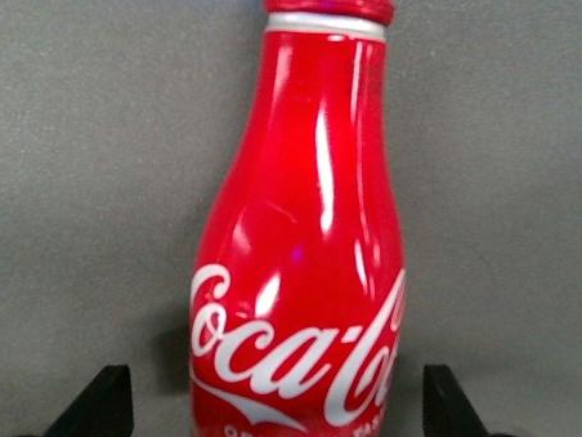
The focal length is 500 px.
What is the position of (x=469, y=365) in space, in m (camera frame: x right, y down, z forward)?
(0.059, 0.048, 0.163)

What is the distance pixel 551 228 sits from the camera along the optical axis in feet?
0.496

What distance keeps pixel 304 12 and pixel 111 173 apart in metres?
0.072

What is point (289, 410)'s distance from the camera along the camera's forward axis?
0.108m

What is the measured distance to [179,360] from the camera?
0.515 ft

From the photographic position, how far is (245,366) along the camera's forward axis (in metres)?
0.107

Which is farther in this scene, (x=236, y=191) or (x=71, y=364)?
(x=71, y=364)

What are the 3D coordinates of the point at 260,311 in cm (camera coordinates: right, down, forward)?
(-0.6, 1.9, 10.4)

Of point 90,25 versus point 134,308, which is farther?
point 134,308

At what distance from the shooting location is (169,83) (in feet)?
0.443

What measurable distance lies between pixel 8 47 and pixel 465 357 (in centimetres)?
16.3

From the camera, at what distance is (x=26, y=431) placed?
16.2 cm

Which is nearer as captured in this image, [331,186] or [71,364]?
[331,186]

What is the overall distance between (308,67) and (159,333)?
9.5 centimetres

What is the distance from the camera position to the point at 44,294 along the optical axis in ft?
0.491

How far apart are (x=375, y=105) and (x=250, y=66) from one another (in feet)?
0.138

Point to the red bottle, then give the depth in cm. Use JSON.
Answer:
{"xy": [298, 218], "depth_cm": 10.4}

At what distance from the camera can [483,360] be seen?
0.162m
